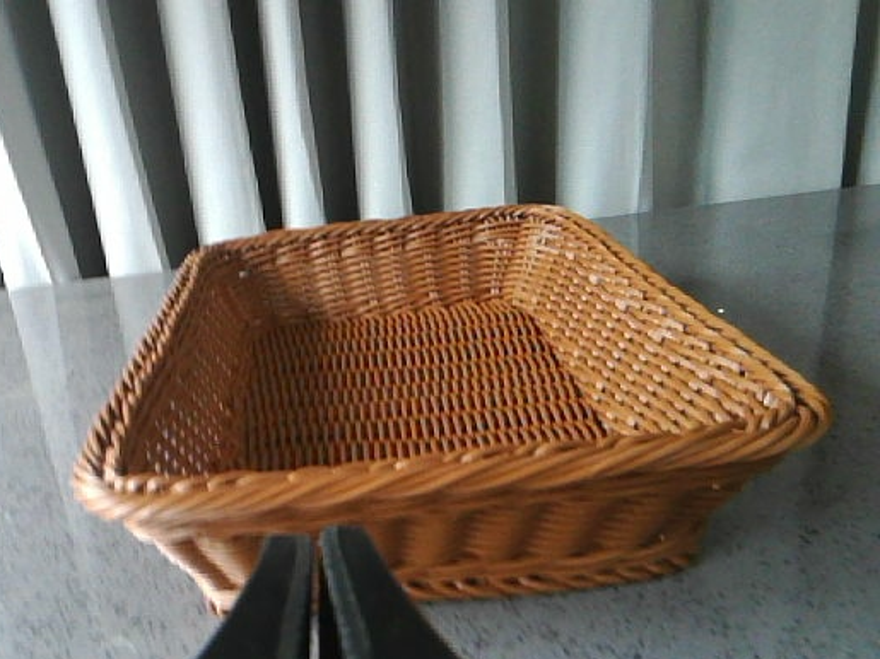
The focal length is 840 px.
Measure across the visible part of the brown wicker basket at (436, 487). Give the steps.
Real span ≈ 24.2 cm
Edges: (87, 438), (798, 374)
Span in the image = √((798 - 87)² + (438 - 374)²) = 714 px
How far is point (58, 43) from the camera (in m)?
0.70
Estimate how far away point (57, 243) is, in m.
0.76
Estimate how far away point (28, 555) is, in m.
0.35
